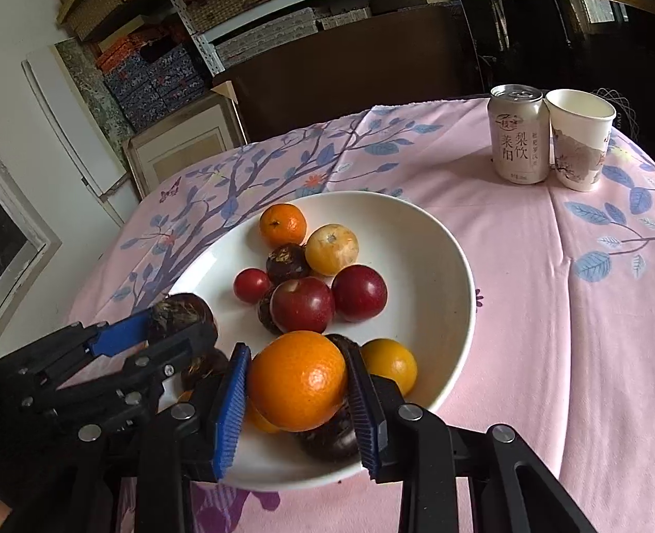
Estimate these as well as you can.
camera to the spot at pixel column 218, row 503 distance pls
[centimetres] Roughly 15.9 cm.
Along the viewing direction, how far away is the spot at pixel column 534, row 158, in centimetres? I'd say 24.6 cm.
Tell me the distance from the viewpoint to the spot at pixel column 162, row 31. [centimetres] 113.3 cm.
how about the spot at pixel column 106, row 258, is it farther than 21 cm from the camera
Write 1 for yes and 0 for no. 1
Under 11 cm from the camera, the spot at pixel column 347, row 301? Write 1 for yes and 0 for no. 0
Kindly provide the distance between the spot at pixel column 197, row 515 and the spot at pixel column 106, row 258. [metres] Just about 0.471 m.
